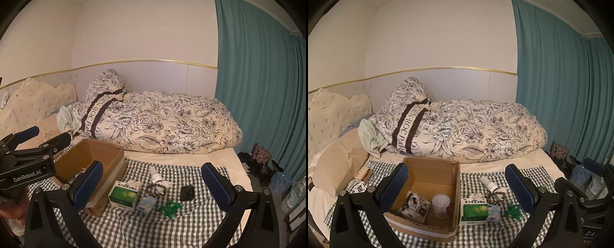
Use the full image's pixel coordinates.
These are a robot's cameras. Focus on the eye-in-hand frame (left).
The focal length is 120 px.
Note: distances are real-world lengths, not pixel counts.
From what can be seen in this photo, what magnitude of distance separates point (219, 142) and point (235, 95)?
2.852 ft

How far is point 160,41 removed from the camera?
103.9 centimetres

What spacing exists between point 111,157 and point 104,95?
0.469 metres

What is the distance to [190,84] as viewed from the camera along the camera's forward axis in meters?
1.170

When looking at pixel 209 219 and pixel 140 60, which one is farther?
pixel 140 60

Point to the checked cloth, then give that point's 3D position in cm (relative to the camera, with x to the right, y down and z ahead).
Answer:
[172, 227], at (6.5, 32.9, 28.4)

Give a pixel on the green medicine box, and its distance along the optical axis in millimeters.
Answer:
(124, 196), 334 millimeters

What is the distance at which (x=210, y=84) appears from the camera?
3.640 feet

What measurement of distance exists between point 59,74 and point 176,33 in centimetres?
167.9

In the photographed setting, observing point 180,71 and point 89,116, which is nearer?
point 89,116

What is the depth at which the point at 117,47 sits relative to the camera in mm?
1159

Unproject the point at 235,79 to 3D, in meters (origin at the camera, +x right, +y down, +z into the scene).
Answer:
(0.945, -0.564, 1.028)

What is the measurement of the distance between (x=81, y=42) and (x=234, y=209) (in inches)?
82.98

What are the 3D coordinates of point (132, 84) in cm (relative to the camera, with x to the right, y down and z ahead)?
(-23.6, -51.1, 131.6)

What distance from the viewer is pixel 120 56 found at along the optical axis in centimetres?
120.1

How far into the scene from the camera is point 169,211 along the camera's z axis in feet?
1.094

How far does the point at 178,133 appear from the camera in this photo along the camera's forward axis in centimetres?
65.8

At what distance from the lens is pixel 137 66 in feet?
3.985
